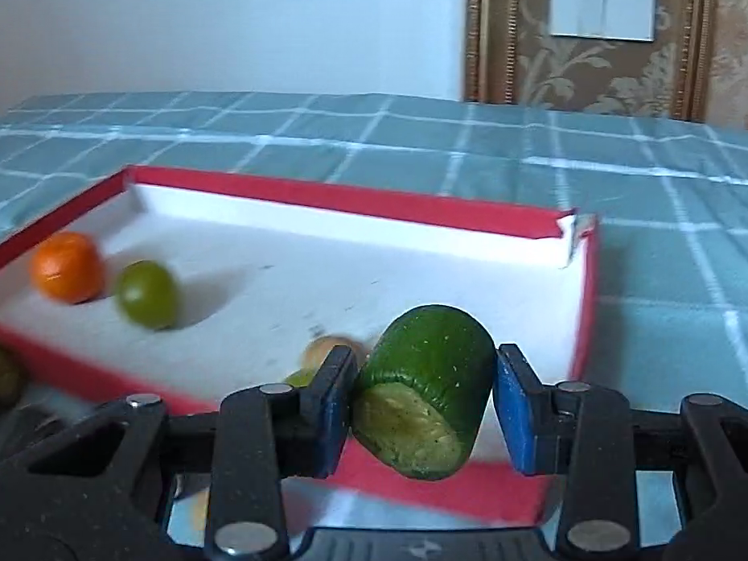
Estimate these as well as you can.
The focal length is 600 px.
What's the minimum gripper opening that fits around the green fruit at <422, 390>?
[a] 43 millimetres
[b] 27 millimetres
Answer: [b] 27 millimetres
